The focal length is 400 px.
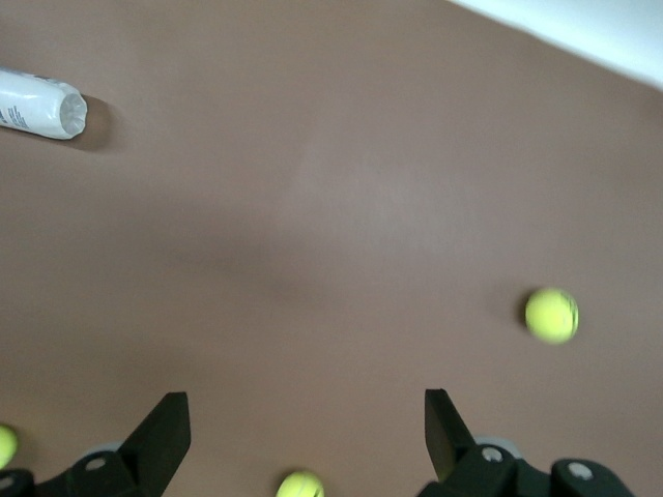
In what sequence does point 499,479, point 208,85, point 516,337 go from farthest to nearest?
point 516,337, point 208,85, point 499,479

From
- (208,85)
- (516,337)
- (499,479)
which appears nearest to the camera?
(499,479)

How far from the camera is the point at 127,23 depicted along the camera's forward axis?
0.56m

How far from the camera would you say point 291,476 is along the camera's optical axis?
23.73 inches

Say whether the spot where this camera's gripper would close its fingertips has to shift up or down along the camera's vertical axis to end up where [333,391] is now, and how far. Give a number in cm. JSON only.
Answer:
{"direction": "down", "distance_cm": 15.6}

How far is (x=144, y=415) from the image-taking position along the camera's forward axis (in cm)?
61.1

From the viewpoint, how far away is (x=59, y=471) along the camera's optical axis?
619mm

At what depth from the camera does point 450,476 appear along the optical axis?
0.10 metres

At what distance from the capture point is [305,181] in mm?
580

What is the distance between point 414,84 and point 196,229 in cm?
37.7

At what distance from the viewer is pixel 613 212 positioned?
585mm

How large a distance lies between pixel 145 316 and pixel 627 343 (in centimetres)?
72.9

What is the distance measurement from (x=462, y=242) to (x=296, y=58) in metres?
0.36

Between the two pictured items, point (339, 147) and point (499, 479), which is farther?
point (339, 147)

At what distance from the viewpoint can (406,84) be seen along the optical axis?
1.861 feet

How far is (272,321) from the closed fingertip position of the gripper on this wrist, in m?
0.45

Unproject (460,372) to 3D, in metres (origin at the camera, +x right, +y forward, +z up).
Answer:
(0.192, 0.607, -0.186)

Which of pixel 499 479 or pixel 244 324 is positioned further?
pixel 244 324

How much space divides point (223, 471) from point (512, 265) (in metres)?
0.54

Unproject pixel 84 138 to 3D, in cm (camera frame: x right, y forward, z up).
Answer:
(-36.0, 57.3, 16.2)

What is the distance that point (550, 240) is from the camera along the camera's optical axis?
589mm

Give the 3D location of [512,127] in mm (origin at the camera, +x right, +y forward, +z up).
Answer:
(257, 574, 176)

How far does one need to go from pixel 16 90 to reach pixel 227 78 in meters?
0.26

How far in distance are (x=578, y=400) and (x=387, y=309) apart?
0.33 m

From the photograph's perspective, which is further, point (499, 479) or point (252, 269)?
point (252, 269)

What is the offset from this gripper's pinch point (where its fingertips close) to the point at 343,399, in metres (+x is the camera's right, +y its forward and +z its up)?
(0.025, 0.447, -0.168)

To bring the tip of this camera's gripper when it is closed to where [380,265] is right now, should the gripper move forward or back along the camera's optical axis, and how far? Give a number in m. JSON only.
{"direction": "forward", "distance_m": 0.428}
